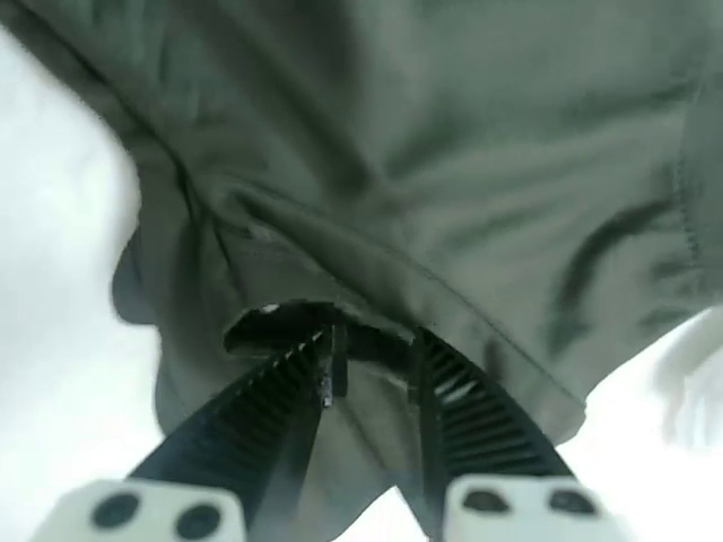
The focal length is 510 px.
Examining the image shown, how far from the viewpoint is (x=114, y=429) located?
0.158 meters

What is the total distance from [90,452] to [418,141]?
0.137 m

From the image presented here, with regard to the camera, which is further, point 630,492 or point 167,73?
point 630,492

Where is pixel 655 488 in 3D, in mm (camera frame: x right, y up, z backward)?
(105, -81, -190)

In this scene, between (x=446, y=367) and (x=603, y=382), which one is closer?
(x=446, y=367)

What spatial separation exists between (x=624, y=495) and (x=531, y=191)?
0.121 metres

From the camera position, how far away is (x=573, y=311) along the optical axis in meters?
0.157

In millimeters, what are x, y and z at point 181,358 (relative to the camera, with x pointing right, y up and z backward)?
(-56, -25, -148)

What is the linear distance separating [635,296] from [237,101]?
0.430 ft

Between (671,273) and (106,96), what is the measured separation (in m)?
0.174

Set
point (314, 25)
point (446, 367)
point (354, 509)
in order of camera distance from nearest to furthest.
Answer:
point (446, 367)
point (314, 25)
point (354, 509)

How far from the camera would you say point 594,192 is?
0.156 meters

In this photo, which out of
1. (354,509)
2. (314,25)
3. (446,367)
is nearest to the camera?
(446,367)

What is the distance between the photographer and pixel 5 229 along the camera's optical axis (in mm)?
144

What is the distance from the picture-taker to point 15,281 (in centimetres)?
14.7

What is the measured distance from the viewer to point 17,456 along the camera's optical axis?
155 millimetres

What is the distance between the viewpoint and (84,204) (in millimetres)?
145

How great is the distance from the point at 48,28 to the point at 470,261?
0.434 ft

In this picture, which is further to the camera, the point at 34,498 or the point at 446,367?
the point at 34,498

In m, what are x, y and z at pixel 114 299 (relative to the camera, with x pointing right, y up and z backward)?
(-0.076, -0.008, -0.150)

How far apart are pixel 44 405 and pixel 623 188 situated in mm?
188

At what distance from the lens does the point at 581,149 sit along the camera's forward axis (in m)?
0.152

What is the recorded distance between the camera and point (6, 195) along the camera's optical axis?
14.2cm
